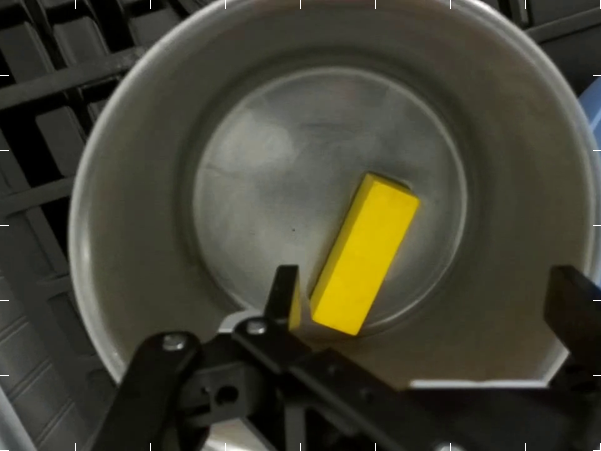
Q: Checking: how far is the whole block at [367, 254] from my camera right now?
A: 23.1 cm
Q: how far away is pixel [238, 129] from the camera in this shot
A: 24.3 cm
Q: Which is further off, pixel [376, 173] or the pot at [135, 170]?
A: Pixel [376, 173]
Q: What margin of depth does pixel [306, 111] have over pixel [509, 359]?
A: 4.9 cm
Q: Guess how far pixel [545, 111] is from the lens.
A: 15.8 cm
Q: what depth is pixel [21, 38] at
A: 25.9 cm
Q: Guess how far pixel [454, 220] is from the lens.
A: 25.4 cm
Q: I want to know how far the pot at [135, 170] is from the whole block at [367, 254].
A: 11.4 cm
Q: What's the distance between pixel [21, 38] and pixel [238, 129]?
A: 12.7 cm
